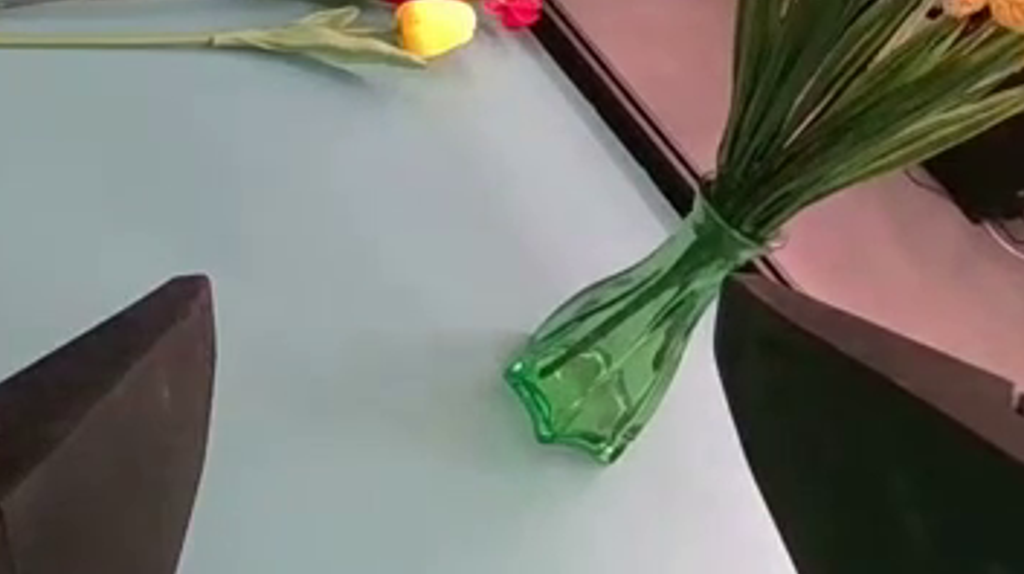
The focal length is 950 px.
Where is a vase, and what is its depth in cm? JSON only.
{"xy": [590, 372], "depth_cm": 36.4}
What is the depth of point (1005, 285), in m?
2.475
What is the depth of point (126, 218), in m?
0.386
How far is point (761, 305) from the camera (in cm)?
9.6
